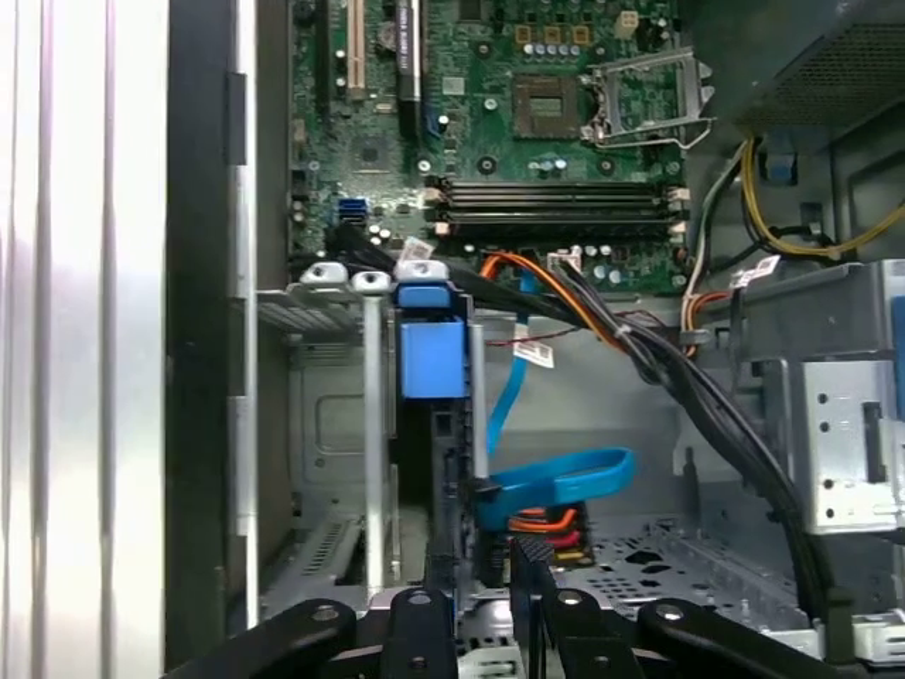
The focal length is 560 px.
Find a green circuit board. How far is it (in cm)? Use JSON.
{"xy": [501, 67], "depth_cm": 35.1}
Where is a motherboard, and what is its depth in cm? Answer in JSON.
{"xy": [467, 128], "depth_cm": 34.7}
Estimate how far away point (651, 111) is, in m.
0.354
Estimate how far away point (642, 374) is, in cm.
29.2
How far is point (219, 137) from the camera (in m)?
0.180
